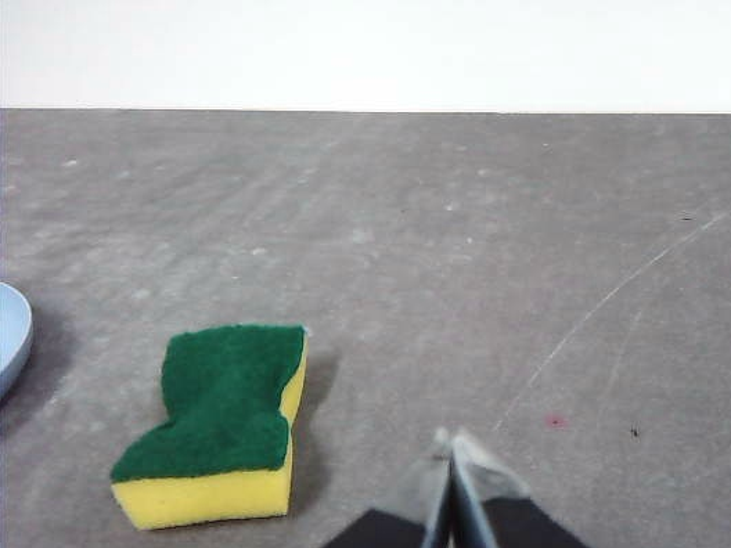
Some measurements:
[request] What's the move from fingertips to the sponge near (218, 462), per gripper axis? Round it.
[reply] left 9 cm, down 6 cm, forward 9 cm
